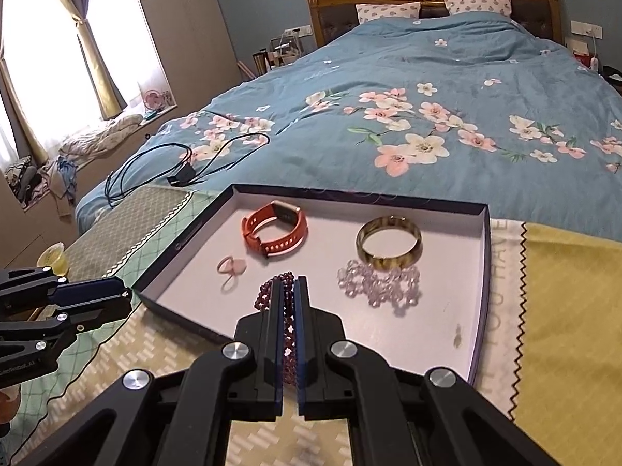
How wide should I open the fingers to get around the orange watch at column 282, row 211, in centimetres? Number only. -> 6.7
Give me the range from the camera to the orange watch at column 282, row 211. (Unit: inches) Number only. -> 13.4
